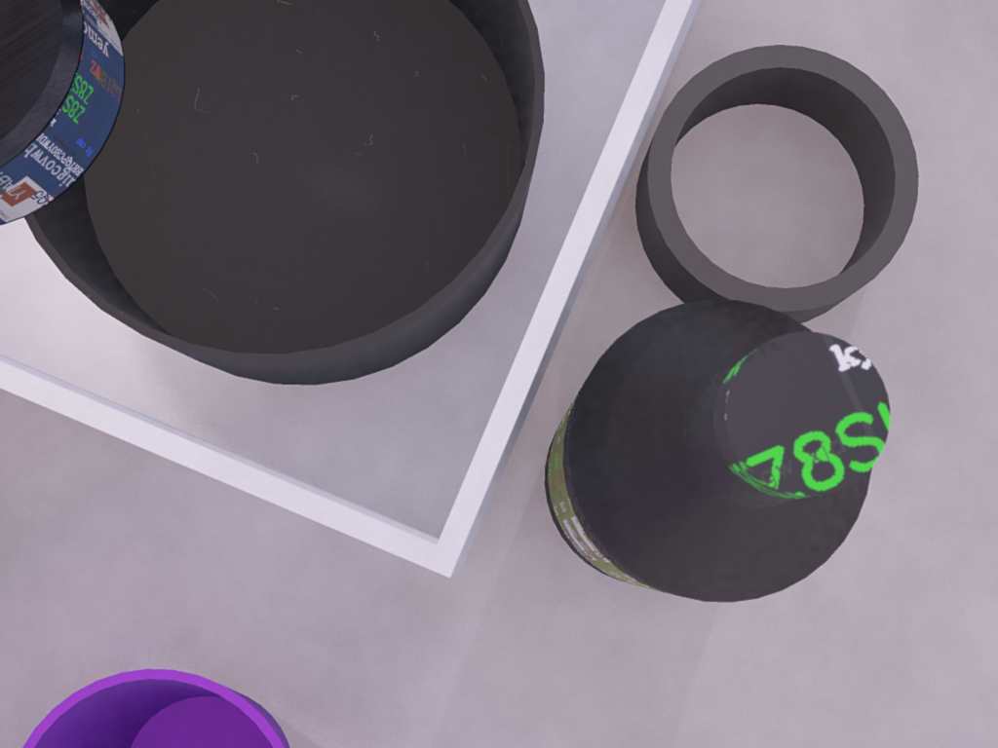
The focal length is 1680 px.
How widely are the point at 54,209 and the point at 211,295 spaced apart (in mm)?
73

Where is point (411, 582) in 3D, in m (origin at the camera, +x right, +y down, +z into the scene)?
(-0.031, 0.075, 0.600)

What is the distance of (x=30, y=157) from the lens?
1.539 feet

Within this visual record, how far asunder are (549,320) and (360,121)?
244 millimetres

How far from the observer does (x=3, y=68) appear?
1.542 feet

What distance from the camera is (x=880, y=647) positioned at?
1.965ft

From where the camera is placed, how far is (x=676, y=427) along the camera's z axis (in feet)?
1.215

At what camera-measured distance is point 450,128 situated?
0.610 m

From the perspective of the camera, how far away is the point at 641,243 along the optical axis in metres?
0.613

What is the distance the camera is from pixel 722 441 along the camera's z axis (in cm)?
31.4

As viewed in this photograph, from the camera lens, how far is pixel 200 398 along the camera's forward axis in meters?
0.603

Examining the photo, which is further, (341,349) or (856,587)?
(856,587)

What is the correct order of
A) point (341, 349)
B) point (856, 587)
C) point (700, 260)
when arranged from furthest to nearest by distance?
point (856, 587) > point (700, 260) > point (341, 349)

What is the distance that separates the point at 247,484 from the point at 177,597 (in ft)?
0.752

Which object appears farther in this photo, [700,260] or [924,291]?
[924,291]

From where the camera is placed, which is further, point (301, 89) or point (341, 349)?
point (301, 89)

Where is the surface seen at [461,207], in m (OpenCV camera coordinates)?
(-0.014, -0.060, 0.607)

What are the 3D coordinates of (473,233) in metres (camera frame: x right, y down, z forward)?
(-0.009, -0.051, 0.606)

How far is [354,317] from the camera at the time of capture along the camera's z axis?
603mm

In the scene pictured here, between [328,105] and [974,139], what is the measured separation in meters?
0.237

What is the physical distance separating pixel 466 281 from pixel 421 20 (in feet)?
0.467

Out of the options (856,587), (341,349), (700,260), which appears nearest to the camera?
(341,349)

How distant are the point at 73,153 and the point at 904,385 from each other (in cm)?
30.5
